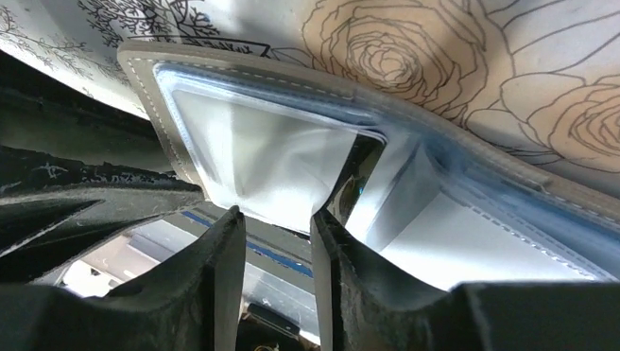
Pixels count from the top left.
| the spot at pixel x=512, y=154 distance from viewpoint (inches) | 3.6 |
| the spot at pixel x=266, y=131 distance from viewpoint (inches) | 4.2 |
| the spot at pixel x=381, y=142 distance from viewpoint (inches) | 3.8 |
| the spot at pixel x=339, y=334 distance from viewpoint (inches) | 3.3 |
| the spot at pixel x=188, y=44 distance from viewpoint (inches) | 4.1 |
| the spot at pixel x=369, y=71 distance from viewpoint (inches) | 3.4 |
